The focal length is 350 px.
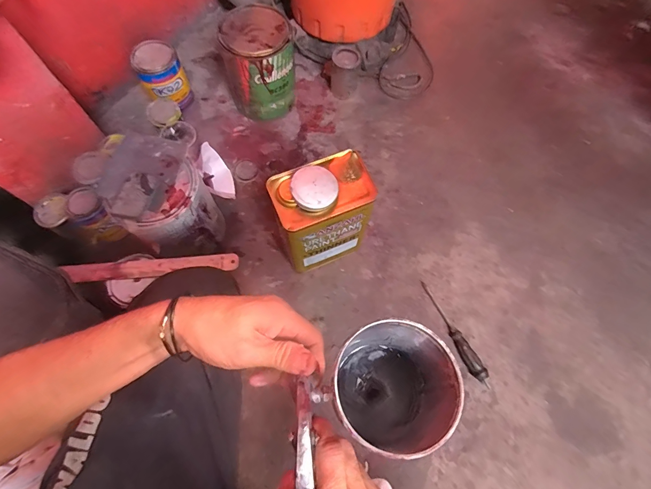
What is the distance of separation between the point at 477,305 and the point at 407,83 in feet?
2.11

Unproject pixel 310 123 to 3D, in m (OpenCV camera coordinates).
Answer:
(-0.039, -0.319, 0.937)

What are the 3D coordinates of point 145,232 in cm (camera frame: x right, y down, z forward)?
(-31.0, -2.0, 60.8)

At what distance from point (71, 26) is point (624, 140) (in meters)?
1.32

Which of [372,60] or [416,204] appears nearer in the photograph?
[416,204]

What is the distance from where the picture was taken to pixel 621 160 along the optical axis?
87.4cm

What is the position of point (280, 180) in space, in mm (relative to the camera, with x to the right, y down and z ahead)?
(-74, -107, 590)

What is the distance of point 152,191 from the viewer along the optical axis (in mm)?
609

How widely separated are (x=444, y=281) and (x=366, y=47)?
67.8 centimetres

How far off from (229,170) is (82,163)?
0.995 ft

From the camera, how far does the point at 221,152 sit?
2.881ft

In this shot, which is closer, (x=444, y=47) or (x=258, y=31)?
(x=258, y=31)

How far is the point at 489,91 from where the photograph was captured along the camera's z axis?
3.233 ft

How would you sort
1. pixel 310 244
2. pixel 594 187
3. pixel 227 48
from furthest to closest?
pixel 594 187 → pixel 227 48 → pixel 310 244

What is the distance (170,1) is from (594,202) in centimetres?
117.3

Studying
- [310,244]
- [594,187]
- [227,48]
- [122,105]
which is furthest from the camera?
[122,105]

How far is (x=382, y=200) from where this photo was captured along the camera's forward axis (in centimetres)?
84.1

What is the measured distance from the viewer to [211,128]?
2.986ft

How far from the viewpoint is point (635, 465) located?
662 millimetres

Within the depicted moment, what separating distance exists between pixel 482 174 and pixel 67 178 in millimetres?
953

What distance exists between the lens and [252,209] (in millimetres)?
851

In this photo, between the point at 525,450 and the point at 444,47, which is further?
the point at 444,47

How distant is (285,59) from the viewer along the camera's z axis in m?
0.80
